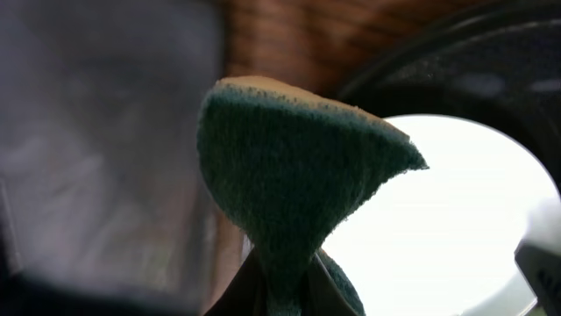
Point (94, 229) sits 0.229 meters from the camera.
From the camera's viewpoint, the closer of point (287, 123) and point (355, 240) is point (287, 123).
Along the camera's viewing axis, point (178, 161) is 0.198 meters out.
In the real scene, point (94, 229) and point (355, 240) are separated by 0.206 meters, point to point.
Measured from the camera, point (401, 15) is 0.154 meters away.
From where the picture was taken, point (50, 164) is about 0.211 meters away.
Point (536, 120) lies at roughly 0.162 meters from the camera.
